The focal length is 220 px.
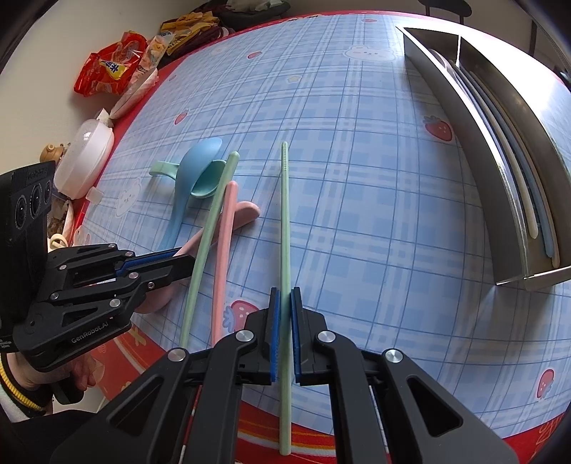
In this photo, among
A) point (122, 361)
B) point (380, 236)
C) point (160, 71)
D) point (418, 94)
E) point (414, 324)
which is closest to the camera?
point (414, 324)

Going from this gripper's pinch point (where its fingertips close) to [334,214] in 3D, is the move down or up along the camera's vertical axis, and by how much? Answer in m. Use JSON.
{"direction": "up", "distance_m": 0.052}

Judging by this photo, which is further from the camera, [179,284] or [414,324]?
[179,284]

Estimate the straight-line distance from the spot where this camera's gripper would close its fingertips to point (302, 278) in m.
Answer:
0.016

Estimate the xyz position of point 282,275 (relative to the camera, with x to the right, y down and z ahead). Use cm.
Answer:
(-0.1, 2.2, 12.8)

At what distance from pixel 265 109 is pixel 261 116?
0.45 inches

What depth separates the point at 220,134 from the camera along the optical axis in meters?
0.212

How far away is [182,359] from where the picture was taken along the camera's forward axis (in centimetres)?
6.3

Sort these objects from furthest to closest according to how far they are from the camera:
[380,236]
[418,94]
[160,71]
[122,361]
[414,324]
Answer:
1. [160,71]
2. [122,361]
3. [418,94]
4. [380,236]
5. [414,324]

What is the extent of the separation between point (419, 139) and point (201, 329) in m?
0.223

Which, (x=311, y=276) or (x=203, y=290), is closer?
(x=311, y=276)

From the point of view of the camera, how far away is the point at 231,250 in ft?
0.523

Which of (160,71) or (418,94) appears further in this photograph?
(160,71)

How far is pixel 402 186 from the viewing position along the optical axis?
0.130m

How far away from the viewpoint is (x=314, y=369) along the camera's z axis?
0.222 feet

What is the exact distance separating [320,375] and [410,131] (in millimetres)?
175

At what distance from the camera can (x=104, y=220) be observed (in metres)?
0.266

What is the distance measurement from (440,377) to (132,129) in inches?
23.35

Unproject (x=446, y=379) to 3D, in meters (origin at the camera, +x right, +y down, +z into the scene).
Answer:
(0.097, 0.084, 0.082)

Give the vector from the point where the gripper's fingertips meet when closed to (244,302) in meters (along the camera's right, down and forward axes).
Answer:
(-0.028, 0.007, 0.014)

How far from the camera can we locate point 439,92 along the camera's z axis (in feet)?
0.412

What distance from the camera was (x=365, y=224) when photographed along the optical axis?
0.131 m

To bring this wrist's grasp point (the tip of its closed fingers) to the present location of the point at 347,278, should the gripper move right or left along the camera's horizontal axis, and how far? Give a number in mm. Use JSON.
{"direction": "right", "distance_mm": 37}

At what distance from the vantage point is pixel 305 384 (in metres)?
0.068

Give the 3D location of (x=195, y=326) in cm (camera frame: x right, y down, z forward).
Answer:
(-6.9, 6.8, 15.0)

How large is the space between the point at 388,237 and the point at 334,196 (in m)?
0.045

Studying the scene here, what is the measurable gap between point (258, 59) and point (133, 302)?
355 millimetres
